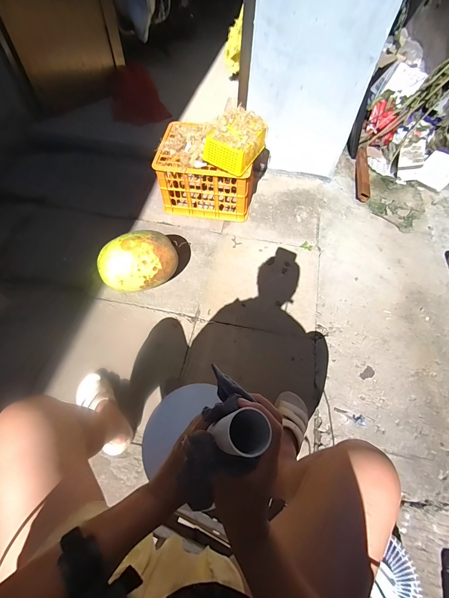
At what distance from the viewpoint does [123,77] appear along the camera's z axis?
179.2 centimetres

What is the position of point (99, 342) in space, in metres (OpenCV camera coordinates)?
(-0.493, 0.171, 1.102)

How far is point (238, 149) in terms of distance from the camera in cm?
113.9

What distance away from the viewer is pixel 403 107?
1674 millimetres

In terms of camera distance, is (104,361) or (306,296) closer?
(104,361)

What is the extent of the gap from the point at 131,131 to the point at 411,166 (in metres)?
1.836

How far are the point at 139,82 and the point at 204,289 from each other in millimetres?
1557

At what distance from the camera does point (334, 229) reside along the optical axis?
59.16 inches

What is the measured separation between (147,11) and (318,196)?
178.3cm

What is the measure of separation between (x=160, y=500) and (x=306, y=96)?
162.1 centimetres

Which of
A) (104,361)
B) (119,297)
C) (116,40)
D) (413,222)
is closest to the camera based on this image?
(104,361)

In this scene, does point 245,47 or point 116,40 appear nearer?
point 245,47

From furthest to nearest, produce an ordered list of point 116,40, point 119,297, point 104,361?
point 116,40
point 119,297
point 104,361

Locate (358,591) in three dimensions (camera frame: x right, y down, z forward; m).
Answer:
(0.176, 0.386, 0.369)

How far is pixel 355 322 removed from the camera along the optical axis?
47.87 inches

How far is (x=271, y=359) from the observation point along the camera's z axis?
1.112m

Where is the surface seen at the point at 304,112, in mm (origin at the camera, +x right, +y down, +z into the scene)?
(392, -922, 1383)

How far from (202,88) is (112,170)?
88.3 cm

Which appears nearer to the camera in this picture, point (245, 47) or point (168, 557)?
point (168, 557)

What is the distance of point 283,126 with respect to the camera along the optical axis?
1453 mm

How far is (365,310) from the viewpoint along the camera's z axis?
124.9 centimetres

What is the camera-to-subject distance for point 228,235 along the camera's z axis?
4.750ft

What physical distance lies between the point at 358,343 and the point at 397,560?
668mm
